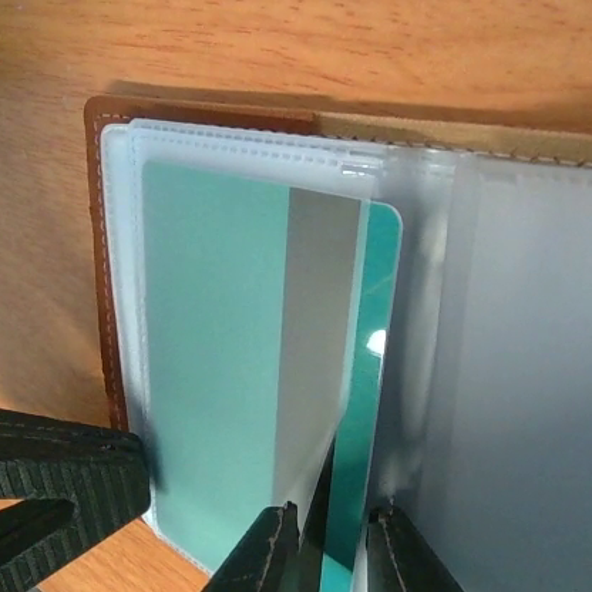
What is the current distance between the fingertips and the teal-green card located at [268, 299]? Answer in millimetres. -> roughly 42 millimetres
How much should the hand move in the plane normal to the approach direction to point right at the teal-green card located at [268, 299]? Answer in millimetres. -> left by 11 millimetres; up by 38 millimetres
